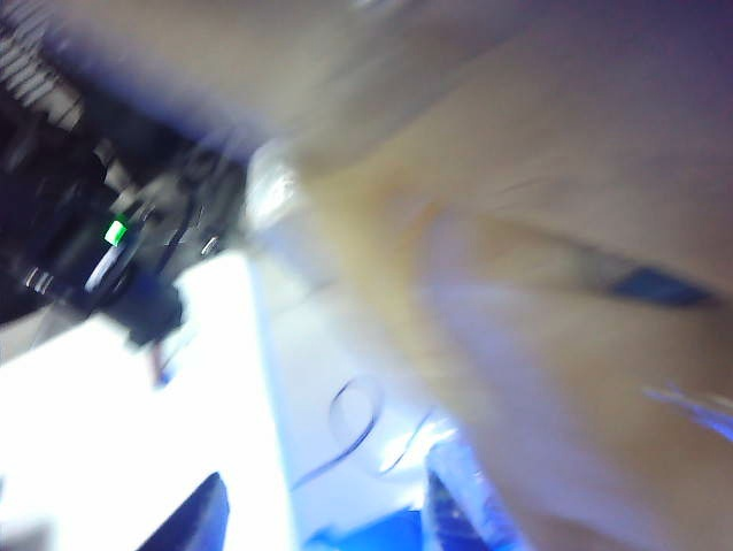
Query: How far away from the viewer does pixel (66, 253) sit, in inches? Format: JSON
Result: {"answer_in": 13.4}
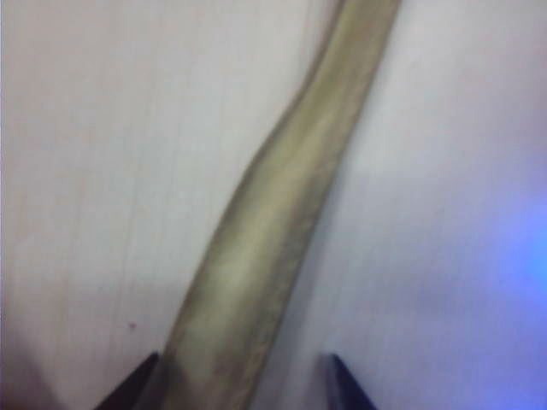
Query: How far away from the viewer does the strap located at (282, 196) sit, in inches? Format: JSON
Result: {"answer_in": 3.8}
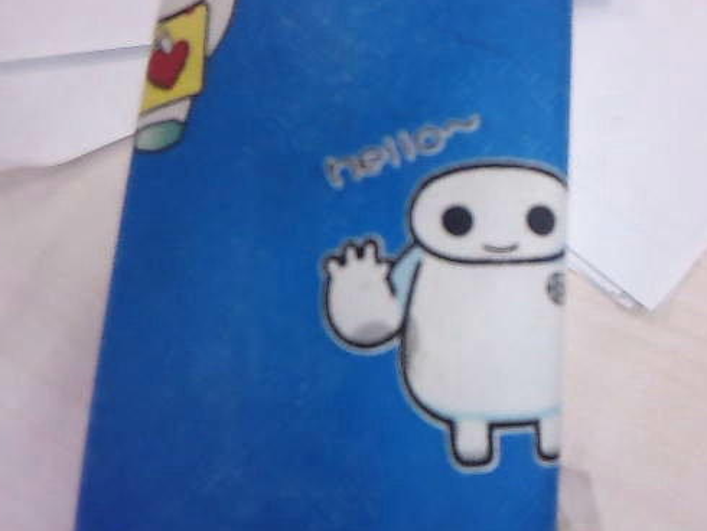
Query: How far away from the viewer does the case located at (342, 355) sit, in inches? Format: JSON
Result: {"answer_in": 3.1}
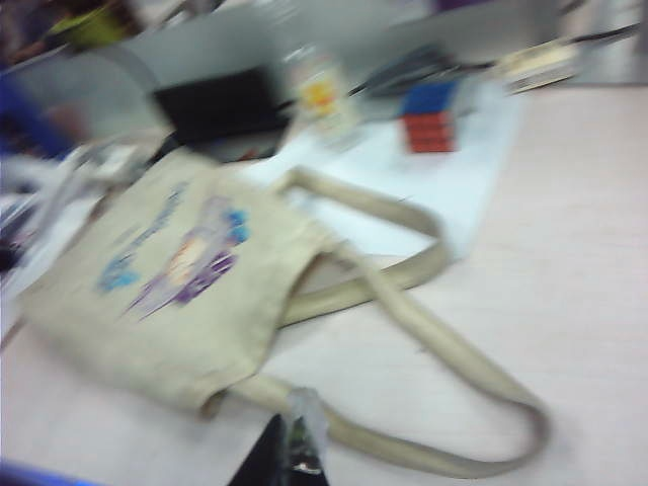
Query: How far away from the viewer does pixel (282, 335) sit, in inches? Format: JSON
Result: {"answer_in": 17.4}
